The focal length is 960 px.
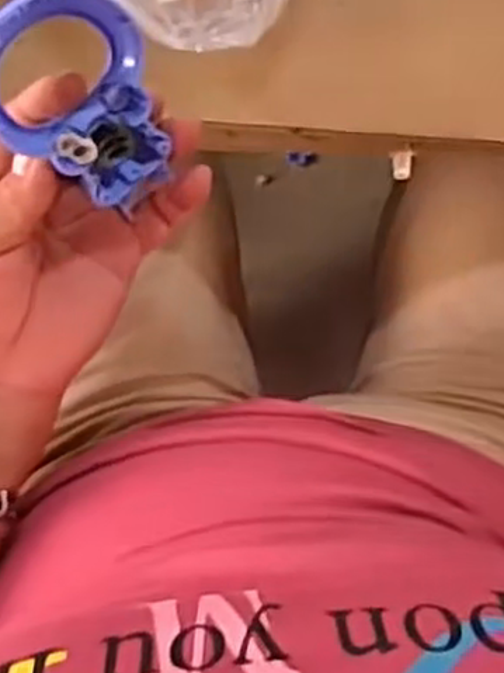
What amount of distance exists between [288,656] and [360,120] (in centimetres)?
26.1

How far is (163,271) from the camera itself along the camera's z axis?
0.49 meters

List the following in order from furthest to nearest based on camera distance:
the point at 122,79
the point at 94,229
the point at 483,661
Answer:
1. the point at 94,229
2. the point at 122,79
3. the point at 483,661

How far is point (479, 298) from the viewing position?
1.606 feet

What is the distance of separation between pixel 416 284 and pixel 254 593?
0.28m

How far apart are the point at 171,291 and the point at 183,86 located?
114mm

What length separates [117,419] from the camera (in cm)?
43.4

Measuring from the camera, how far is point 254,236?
0.90 m

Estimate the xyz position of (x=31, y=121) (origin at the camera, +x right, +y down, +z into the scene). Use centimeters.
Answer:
(-8.1, -7.8, 34.4)

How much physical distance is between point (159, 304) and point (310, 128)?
0.12 meters

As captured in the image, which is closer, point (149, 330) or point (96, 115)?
point (96, 115)

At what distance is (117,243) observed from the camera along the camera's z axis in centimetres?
38.5

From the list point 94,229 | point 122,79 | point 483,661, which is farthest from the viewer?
point 94,229

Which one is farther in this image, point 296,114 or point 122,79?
point 296,114

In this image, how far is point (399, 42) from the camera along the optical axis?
432mm

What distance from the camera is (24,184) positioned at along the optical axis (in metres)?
0.34

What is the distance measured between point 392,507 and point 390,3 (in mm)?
230

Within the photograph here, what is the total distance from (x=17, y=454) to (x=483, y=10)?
282 millimetres

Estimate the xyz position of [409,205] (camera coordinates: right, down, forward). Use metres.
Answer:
(0.093, -0.077, 0.560)

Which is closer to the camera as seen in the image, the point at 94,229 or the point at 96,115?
the point at 96,115

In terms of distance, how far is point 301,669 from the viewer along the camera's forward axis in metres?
0.24

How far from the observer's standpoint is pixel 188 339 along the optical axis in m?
0.49

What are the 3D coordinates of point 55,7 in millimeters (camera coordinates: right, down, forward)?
(-66, -110, 313)
